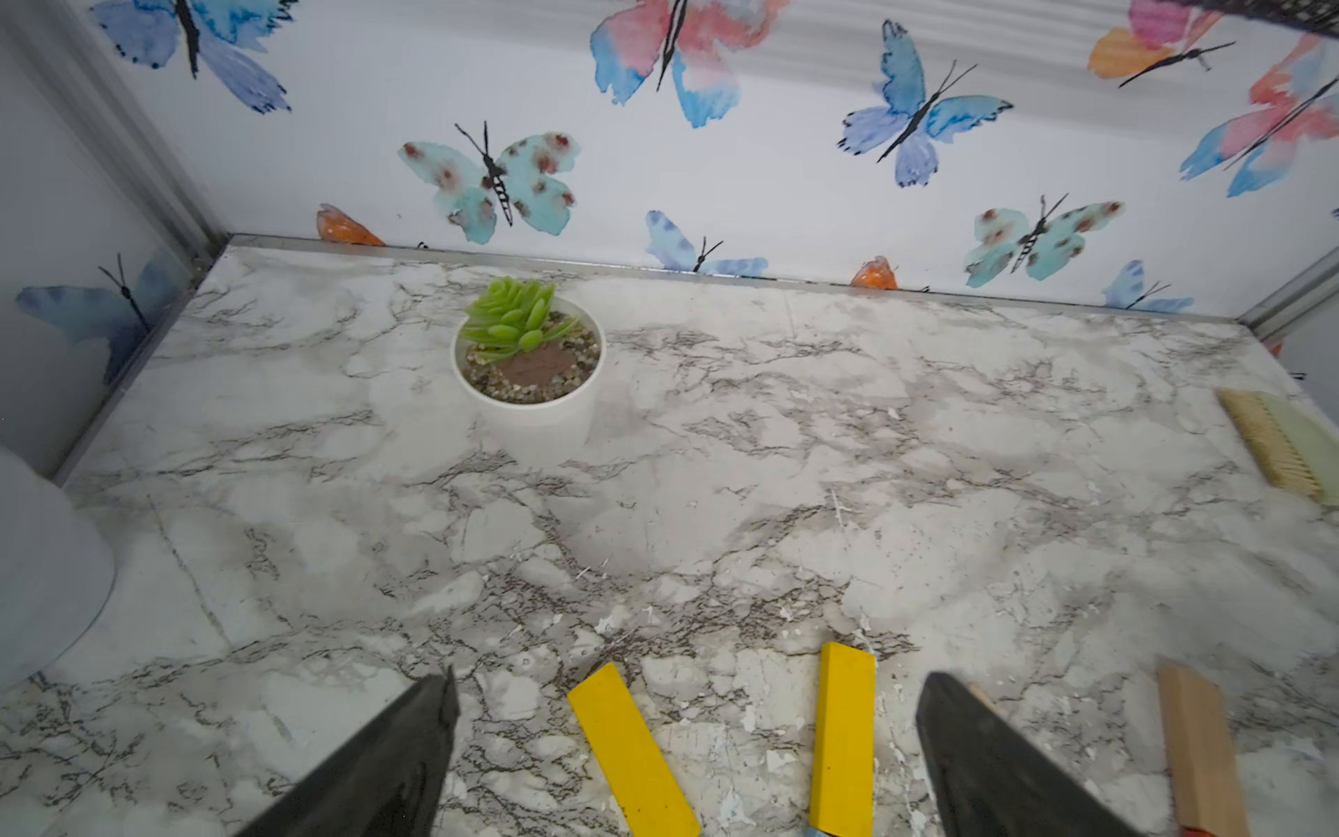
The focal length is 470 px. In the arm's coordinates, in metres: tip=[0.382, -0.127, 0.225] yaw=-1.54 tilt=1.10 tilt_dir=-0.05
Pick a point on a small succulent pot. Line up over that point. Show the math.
Small succulent pot: at (533, 369)
Spot straight below the gripper: (616, 749)
Offset right in the image ≈ -0.068 m
Offset up in the image ≈ 0.175 m
Image right, in the arm's axes = (cos(yaw), sin(yaw)) = (cos(-1.54), sin(-1.54)) = (0.031, -1.000)
Image up, in the arm's axes = (-sin(yaw), cos(yaw)) = (1.000, 0.031)
Move = offset right × image right + offset up × image up = -0.068 × (0.031, -1.000) + 0.175 × (1.000, 0.031) = (0.173, 0.073) m
Goal = tip + move = (0.382, -0.127) + (0.173, 0.073) = (0.555, -0.054) m
Length of the move = √(0.173² + 0.073²) = 0.188 m
Already lined up (within 0.02 m)? 0.188 ≥ 0.02, so no
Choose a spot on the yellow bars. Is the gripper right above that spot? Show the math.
Yellow bars: at (630, 754)
Spot straight below the gripper: (616, 749)
Offset right in the image ≈ 0.007 m
Offset up in the image ≈ -0.002 m
Image right, in the arm's axes = (cos(yaw), sin(yaw)) = (cos(-1.54), sin(-1.54)) = (0.031, -1.000)
Image up, in the arm's axes = (-sin(yaw), cos(yaw)) = (1.000, 0.031)
Move = offset right × image right + offset up × image up = 0.007 × (0.031, -1.000) + (-0.002) × (1.000, 0.031) = (-0.002, -0.007) m
Goal = tip + move = (0.382, -0.127) + (-0.002, -0.007) = (0.380, -0.134) m
Length of the move = √((-0.002)² + (-0.007)²) = 0.007 m
Lined up (within 0.02 m)? 0.007 < 0.02, so yes
